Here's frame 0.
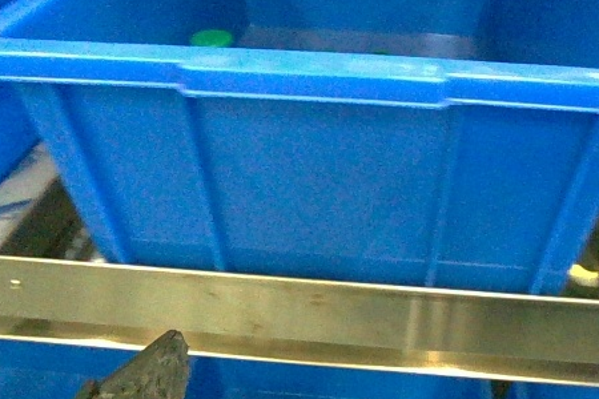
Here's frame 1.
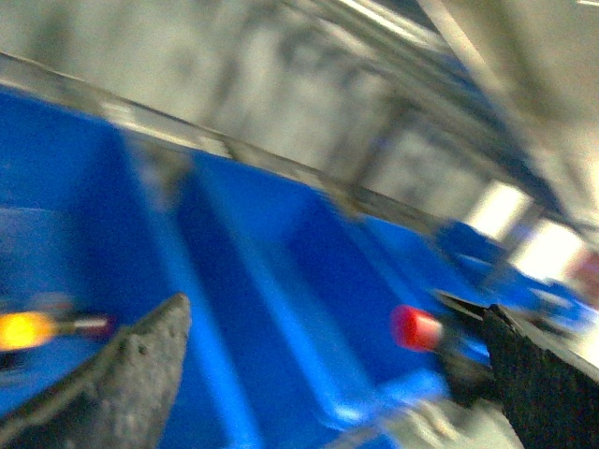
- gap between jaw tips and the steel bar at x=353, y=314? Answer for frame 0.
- Close to 21.0 cm.
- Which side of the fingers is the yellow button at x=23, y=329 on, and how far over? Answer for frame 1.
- 26.8 cm to the left, approximately.
